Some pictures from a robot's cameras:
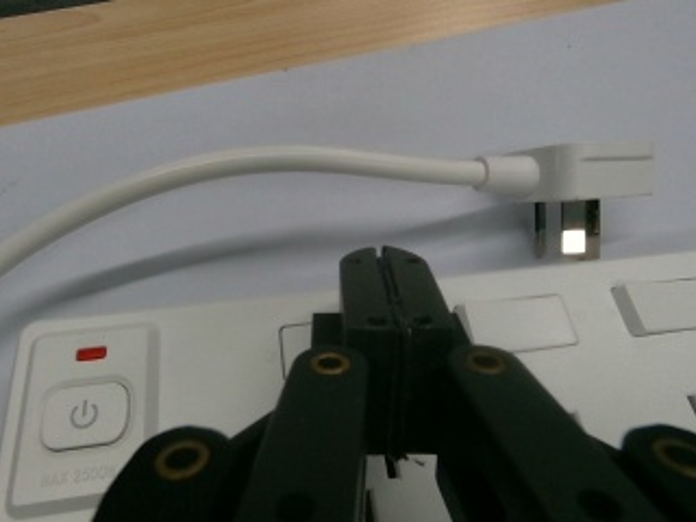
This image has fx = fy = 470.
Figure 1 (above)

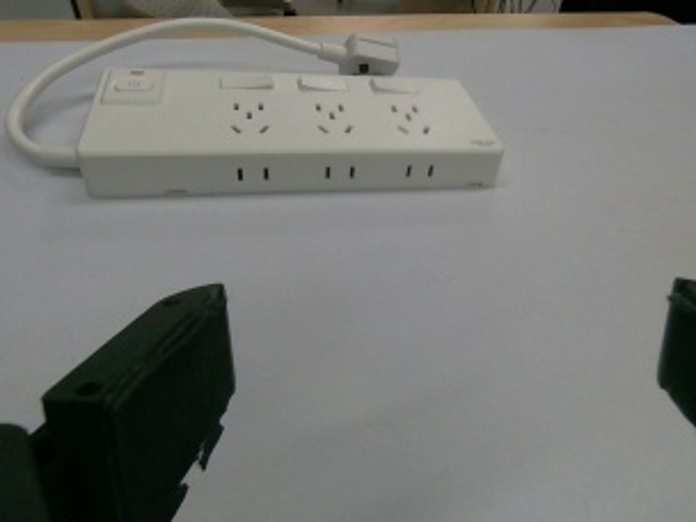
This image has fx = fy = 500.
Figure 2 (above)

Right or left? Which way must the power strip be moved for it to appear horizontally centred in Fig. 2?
right
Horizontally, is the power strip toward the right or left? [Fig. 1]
right
